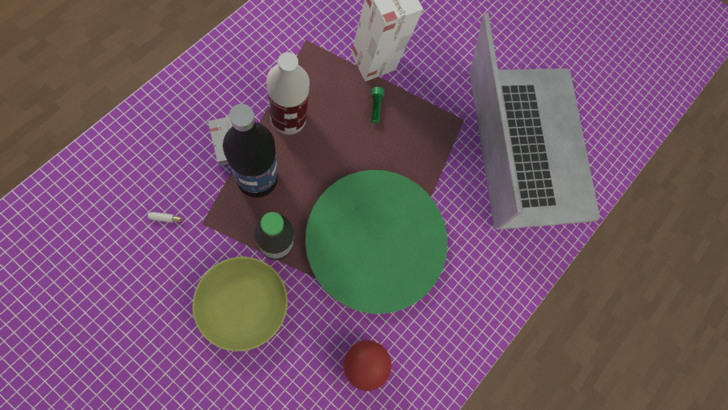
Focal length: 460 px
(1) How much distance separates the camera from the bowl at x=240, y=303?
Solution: 81.8 cm
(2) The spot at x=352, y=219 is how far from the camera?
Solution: 88.0 cm
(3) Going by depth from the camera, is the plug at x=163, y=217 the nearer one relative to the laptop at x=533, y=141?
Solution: Yes
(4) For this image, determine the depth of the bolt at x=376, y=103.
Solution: 91.9 cm
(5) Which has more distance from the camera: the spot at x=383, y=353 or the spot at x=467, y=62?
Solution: The spot at x=467, y=62
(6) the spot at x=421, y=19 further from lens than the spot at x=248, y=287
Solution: Yes
